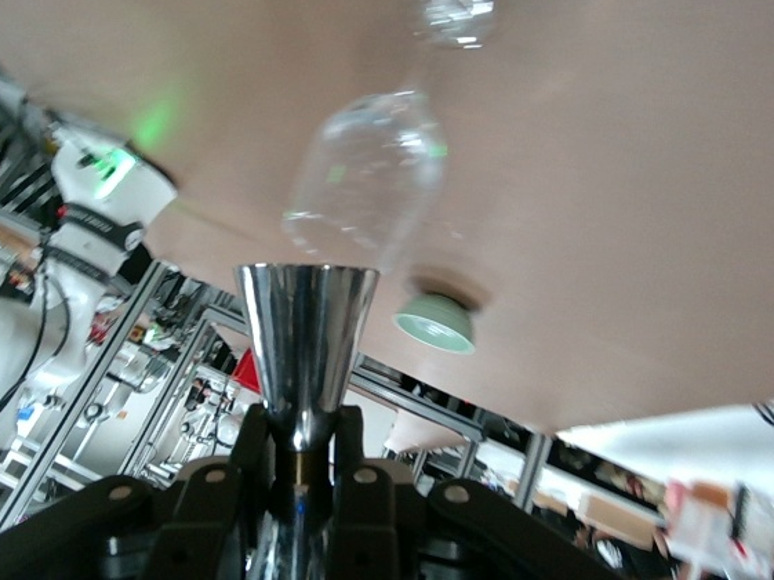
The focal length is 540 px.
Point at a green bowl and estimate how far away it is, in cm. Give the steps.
Location: (435, 325)
Edge pixels: (401, 308), (472, 332)
Size in the image = sqrt((472 - 401)^2 + (332 - 308)^2) = 75 px
Real size: about 11.6 cm
Distance = focal length * real size / size in the image = 540 * 11.6 / 75 = 83.5 cm
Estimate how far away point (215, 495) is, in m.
0.111
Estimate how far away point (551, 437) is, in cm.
139.4
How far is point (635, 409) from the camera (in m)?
0.953
